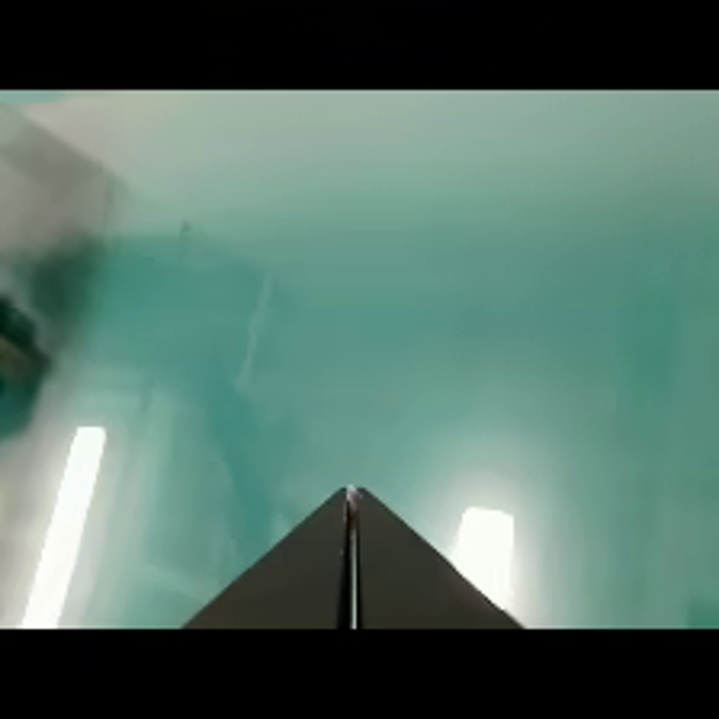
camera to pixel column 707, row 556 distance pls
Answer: ~40.0 cm
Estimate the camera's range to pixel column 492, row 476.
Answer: ~46.8 cm
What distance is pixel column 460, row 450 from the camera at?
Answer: ~48.3 cm
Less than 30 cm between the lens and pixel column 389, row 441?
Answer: no
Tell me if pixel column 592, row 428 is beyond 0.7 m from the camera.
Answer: no
